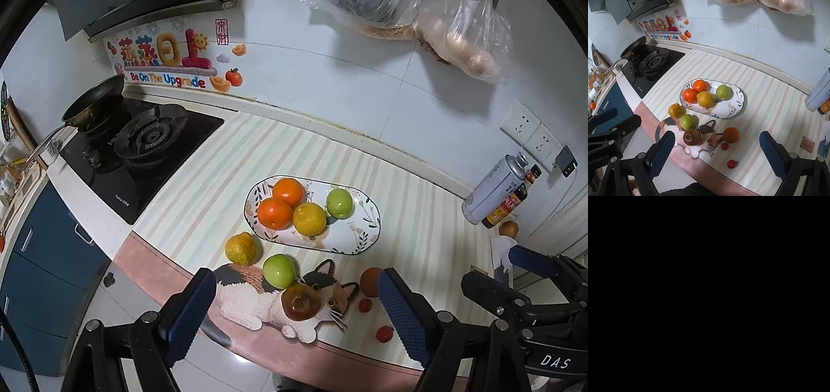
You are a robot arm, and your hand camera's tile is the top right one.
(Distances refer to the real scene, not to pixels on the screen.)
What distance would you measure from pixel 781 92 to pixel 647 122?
653mm

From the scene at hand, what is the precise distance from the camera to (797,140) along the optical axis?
12.05 inches

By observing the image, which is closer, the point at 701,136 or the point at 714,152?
the point at 714,152

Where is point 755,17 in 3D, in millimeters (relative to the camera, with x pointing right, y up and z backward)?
(165, 303, -308)

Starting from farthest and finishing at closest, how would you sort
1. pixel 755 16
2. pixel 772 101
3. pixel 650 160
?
pixel 772 101
pixel 755 16
pixel 650 160

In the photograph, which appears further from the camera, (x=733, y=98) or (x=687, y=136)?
(x=733, y=98)

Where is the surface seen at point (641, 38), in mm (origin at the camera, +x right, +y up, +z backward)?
(-664, 578, -840)

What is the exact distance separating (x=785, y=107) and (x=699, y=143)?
372 millimetres

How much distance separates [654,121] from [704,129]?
251 mm

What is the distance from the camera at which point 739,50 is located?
1.660 feet

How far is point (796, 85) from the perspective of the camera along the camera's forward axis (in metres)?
0.403

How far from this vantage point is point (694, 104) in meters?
0.474

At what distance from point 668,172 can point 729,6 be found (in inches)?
60.07

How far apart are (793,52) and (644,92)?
78.6cm

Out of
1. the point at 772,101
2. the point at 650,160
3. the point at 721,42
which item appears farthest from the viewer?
the point at 721,42

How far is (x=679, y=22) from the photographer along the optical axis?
0.573 m

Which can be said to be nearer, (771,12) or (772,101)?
(771,12)

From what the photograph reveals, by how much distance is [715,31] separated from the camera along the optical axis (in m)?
0.492

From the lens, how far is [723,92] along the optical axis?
0.420 metres

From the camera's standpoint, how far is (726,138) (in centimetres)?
34.4

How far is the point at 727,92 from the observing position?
42.2 centimetres

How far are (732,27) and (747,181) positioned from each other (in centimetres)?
60.9

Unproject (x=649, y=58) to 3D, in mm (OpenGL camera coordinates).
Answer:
(-459, 305, -738)
